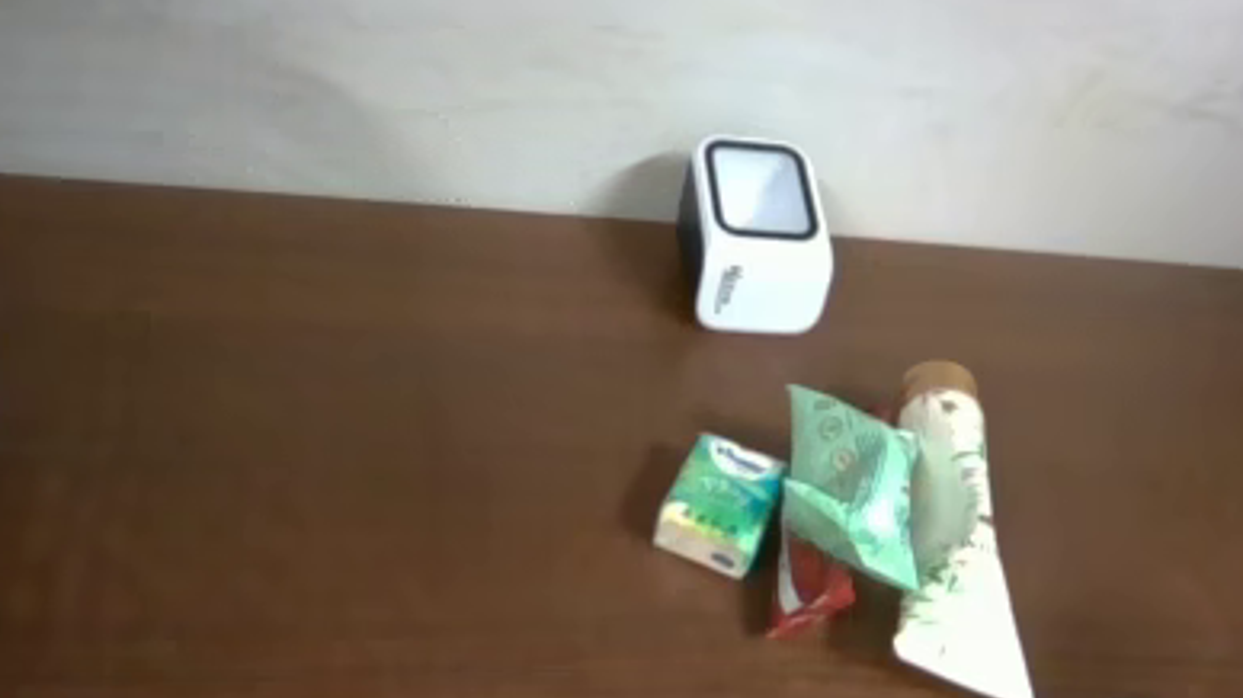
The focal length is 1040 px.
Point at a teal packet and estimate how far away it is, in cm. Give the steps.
Pixel: (847, 513)
Opposite edges: (786, 489), (911, 489)
Size in the image = 911 - 786 = 125 px
Physical size ≈ 6.2 cm
Distance = focal length * physical size / size in the image = 1040 * 6.2 / 125 = 51.6 cm
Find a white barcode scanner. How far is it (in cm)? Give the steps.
Pixel: (754, 232)
Opposite edges: (756, 142), (756, 331)
Size in the image = 331 - 142 = 189 px
Physical size ≈ 13.4 cm
Distance = focal length * physical size / size in the image = 1040 * 13.4 / 189 = 73.7 cm
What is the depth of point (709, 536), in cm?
53.6
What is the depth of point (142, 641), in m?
0.467
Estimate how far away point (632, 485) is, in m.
0.591
